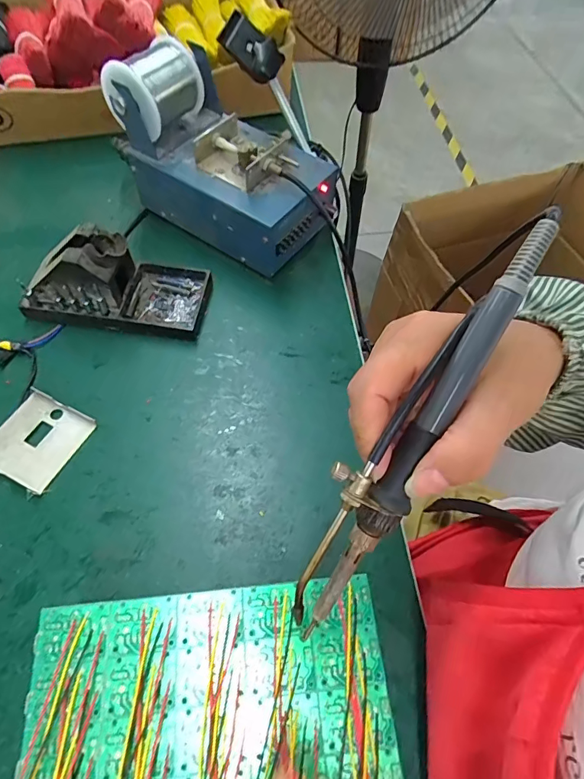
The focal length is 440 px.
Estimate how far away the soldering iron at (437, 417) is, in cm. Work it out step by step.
Edges: (557, 208), (303, 637)
Real size across the view ≈ 21.5 cm
Apparent size = √((557 − 303)² + (637 − 208)²) = 499 px
Depth = focal length × real size ÷ apparent size = 440 × 21.5 ÷ 499 = 19.0 cm
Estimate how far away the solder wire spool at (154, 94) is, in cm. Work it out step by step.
Edges: (110, 112), (199, 69)
Real size across the view ≈ 9.7 cm
Apparent size = √((199 − 110)² + (112 − 69)²) = 99 px
Depth = focal length × real size ÷ apparent size = 440 × 9.7 ÷ 99 = 43.1 cm
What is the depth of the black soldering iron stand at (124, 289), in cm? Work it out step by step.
Edges: (37, 268), (210, 296)
Real size across the view ≈ 15.9 cm
Apparent size = √((210 − 37)² + (296 − 268)²) = 175 px
Depth = focal length × real size ÷ apparent size = 440 × 15.9 ÷ 175 = 40.0 cm
